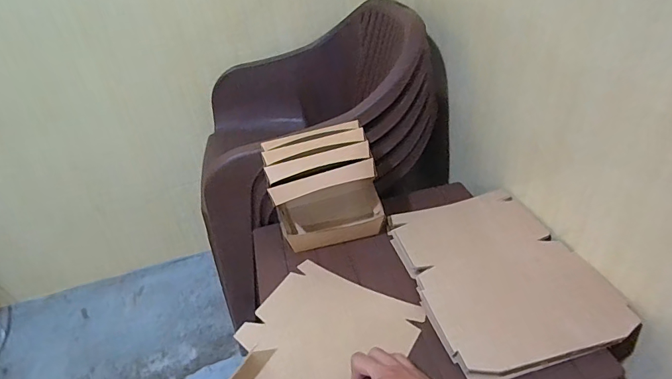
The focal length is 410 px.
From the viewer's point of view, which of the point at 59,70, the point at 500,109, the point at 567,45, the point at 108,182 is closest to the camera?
the point at 567,45

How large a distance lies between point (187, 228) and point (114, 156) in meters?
0.366

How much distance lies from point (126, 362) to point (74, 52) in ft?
3.184

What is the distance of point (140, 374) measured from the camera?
1.283 meters

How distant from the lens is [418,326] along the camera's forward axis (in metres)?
0.621

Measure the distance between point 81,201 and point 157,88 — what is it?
0.518 m

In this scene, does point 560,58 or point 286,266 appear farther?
point 286,266

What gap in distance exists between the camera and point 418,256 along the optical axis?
0.716 m

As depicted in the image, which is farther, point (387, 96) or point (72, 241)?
point (72, 241)

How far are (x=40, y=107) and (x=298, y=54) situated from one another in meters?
0.825

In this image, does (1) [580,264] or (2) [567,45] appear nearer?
(2) [567,45]

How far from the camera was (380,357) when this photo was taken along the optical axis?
0.532 m

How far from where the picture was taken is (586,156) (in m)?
0.602

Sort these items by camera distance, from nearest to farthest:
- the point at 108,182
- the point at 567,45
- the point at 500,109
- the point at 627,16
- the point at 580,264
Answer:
the point at 627,16 → the point at 567,45 → the point at 580,264 → the point at 500,109 → the point at 108,182

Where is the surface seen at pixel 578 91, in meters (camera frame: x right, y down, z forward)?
(0.338, -0.136, 0.589)

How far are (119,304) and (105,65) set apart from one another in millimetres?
831

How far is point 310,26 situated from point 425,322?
101.7cm

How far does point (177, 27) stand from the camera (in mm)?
1231

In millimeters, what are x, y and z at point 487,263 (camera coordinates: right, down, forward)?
(238, 117, 664)

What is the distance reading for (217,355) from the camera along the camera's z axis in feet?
4.257

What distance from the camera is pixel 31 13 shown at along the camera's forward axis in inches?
44.12

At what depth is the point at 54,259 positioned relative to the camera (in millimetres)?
1538

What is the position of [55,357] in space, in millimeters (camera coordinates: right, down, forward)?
(-925, 552, 1341)
